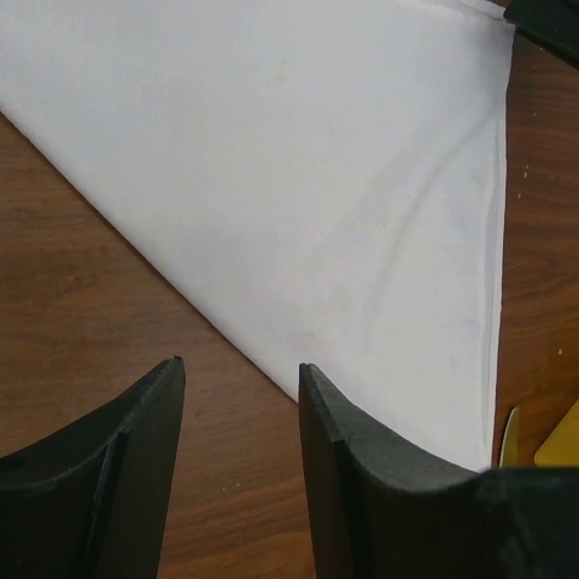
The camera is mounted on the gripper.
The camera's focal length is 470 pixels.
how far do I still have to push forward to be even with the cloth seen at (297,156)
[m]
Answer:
0.183 m
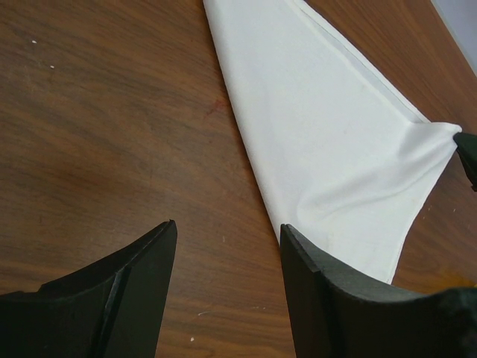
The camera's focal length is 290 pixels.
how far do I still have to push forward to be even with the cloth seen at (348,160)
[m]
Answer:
0.176 m
